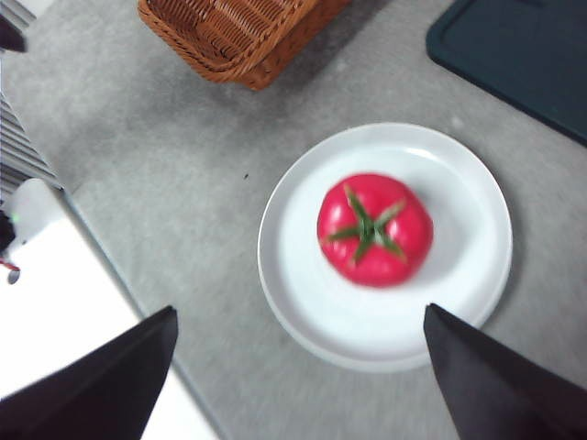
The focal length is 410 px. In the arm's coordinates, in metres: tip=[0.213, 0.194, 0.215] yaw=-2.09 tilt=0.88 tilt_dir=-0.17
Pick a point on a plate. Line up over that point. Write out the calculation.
Plate: at (365, 329)
Where the gripper would land: (405, 373)
Offset right in the image: about -0.025 m
Offset up in the image: about 0.030 m
Image right, in the arm's axes = (cos(yaw), sin(yaw)) = (cos(-2.09), sin(-2.09)) = (-0.496, -0.868)
Image up, in the arm's axes = (-sin(yaw), cos(yaw)) = (0.868, -0.496)
Move = offset right * image right + offset up * image up = -0.025 * (-0.496, -0.868) + 0.030 * (0.868, -0.496) = (0.038, 0.007) m
Target = tip + move = (0.213, 0.194) + (0.038, 0.007) = (0.251, 0.201) m
Distance to move = sqrt(0.038^2 + 0.007^2) = 0.039 m
Already lined up (within 0.02 m)? 0.039 >= 0.02, so no
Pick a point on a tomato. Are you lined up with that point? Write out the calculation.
Tomato: at (376, 233)
Where the gripper would land: (405, 373)
Offset right in the image: about -0.001 m
Offset up in the image: about 0.078 m
Image right, in the arm's axes = (cos(yaw), sin(yaw)) = (cos(-2.09), sin(-2.09)) = (-0.496, -0.868)
Image up, in the arm's axes = (-sin(yaw), cos(yaw)) = (0.868, -0.496)
Move = offset right * image right + offset up * image up = -0.001 * (-0.496, -0.868) + 0.078 * (0.868, -0.496) = (0.068, -0.038) m
Target = tip + move = (0.213, 0.194) + (0.068, -0.038) = (0.281, 0.156) m
Distance to move = sqrt(0.068^2 + (-0.038)^2) = 0.078 m
Lined up (within 0.02 m)? 0.078 >= 0.02, so no
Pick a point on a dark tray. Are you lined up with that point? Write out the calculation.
Dark tray: at (520, 49)
Where the gripper would land: (405, 373)
Offset right in the image: about 0.115 m
Offset up in the image: about 0.238 m
Image right, in the arm's axes = (cos(yaw), sin(yaw)) = (cos(-2.09), sin(-2.09)) = (-0.496, -0.868)
Image up, in the arm's axes = (-sin(yaw), cos(yaw)) = (0.868, -0.496)
Move = offset right * image right + offset up * image up = 0.115 * (-0.496, -0.868) + 0.238 * (0.868, -0.496) = (0.150, -0.218) m
Target = tip + move = (0.213, 0.194) + (0.150, -0.218) = (0.363, -0.024) m
Distance to move = sqrt(0.150^2 + (-0.218)^2) = 0.265 m
Lined up (within 0.02 m)? 0.265 >= 0.02, so no
